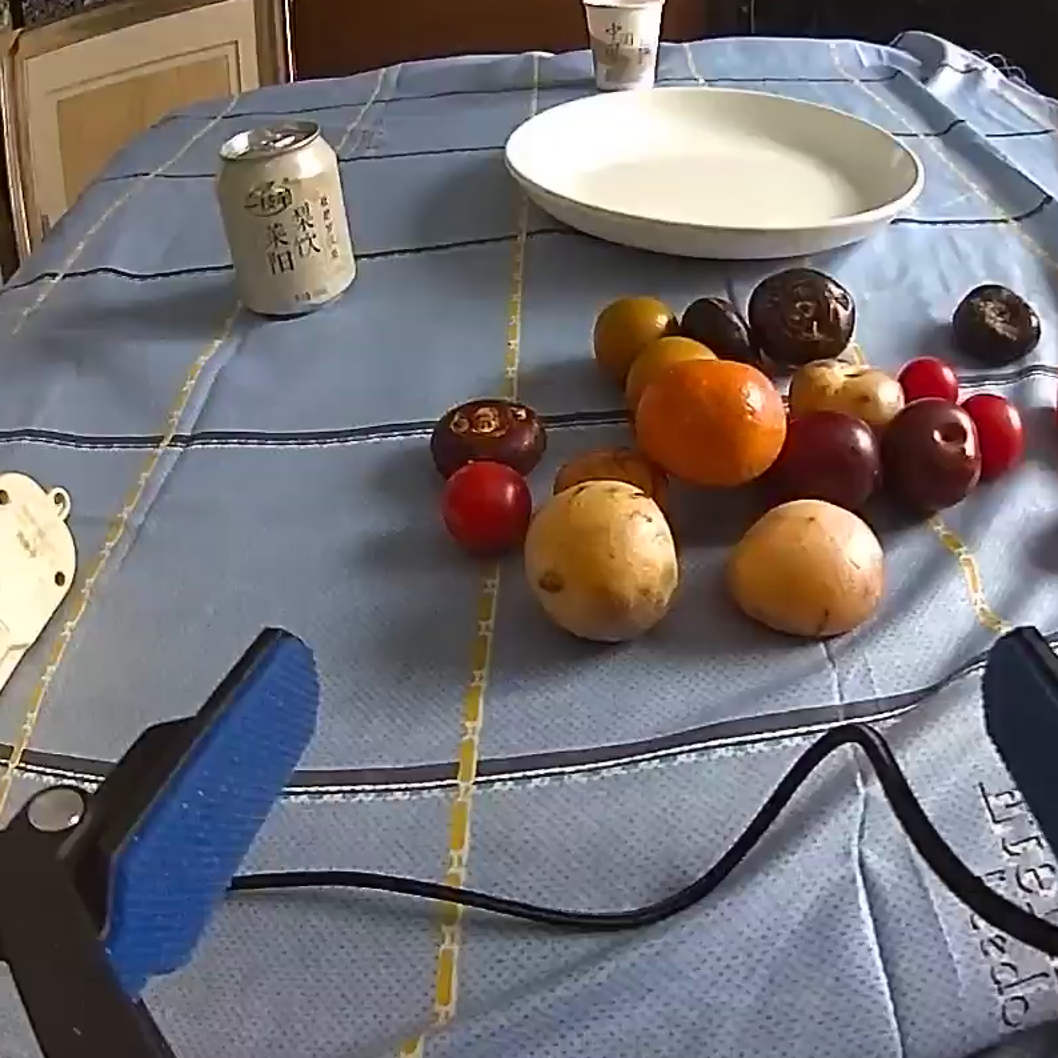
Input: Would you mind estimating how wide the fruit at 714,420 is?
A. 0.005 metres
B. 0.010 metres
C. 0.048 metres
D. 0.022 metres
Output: C
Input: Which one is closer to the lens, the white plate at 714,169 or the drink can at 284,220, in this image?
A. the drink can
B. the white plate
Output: A
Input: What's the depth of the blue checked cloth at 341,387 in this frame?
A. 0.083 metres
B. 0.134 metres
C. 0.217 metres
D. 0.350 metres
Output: D
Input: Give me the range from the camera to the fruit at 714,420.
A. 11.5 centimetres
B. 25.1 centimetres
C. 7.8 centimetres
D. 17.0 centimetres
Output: B
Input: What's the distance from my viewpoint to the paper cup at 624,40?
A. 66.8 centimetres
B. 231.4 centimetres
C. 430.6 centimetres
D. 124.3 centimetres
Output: A
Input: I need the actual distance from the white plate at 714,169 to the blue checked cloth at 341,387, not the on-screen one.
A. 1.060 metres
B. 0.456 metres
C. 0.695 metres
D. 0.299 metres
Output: D
